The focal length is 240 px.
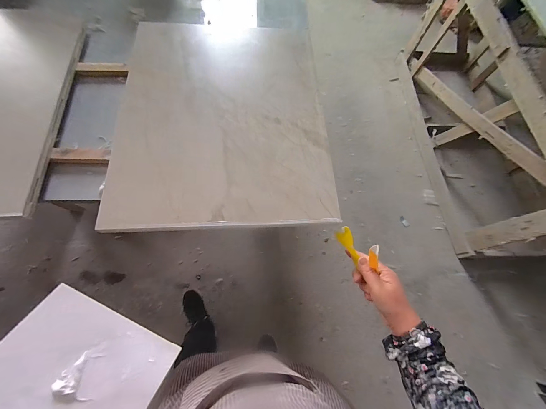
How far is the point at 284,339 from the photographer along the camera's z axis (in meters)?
1.155

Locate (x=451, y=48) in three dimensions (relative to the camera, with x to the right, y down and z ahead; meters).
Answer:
(1.199, -1.050, 1.643)

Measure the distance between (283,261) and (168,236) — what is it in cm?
61.8

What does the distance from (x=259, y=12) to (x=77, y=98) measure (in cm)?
52.2

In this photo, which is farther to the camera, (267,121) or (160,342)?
(267,121)

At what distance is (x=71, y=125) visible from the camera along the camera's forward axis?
52.3 cm

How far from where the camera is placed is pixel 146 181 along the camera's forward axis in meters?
0.454

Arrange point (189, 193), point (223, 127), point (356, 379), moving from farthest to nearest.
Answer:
1. point (356, 379)
2. point (223, 127)
3. point (189, 193)

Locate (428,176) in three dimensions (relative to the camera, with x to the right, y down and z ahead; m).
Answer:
(0.954, -0.173, 1.501)

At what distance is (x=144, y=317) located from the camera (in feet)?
3.566

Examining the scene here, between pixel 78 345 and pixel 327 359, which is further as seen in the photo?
pixel 327 359

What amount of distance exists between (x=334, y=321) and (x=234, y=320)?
1.586 ft

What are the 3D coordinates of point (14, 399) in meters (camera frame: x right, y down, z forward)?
(-0.277, 0.209, 0.261)

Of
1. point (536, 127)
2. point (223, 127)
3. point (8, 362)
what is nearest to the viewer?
point (8, 362)

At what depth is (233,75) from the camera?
1.830 ft

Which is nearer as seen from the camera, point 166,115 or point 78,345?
point 78,345

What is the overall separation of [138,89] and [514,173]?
1868mm

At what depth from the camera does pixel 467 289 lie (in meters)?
1.281

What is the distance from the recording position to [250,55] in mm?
588

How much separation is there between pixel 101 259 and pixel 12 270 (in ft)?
1.464

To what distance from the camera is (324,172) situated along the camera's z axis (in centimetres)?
48.8

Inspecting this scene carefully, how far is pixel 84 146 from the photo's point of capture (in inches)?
19.83

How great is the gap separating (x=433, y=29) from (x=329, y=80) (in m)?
0.660
